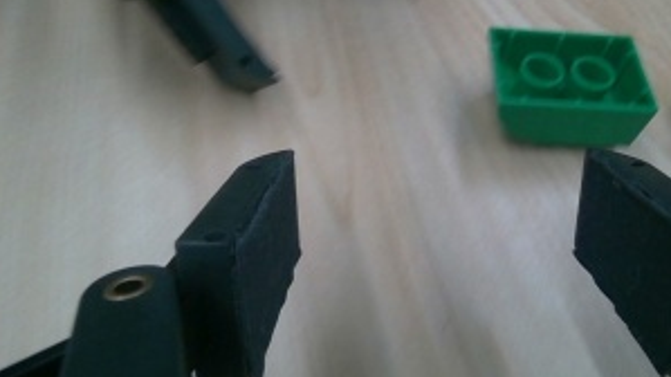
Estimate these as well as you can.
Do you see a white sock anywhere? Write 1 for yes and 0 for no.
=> 0
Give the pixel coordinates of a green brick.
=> (573, 99)
